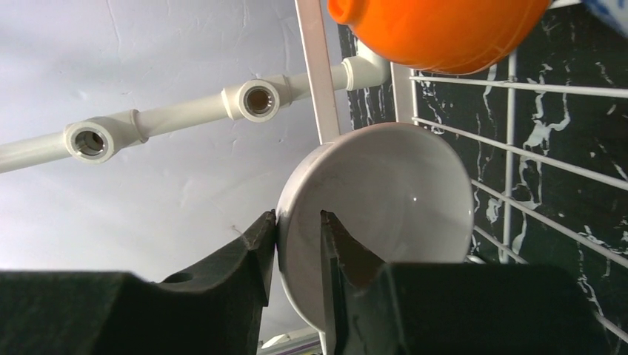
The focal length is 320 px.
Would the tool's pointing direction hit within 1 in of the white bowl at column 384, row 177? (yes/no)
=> No.
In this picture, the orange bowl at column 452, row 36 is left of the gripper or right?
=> Right.
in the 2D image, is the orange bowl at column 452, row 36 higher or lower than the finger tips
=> Higher.
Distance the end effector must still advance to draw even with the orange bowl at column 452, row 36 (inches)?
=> About 1.2 in.
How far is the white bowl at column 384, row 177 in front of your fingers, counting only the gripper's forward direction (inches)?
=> About 1.3 in.
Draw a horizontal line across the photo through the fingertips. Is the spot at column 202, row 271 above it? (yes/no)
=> No.
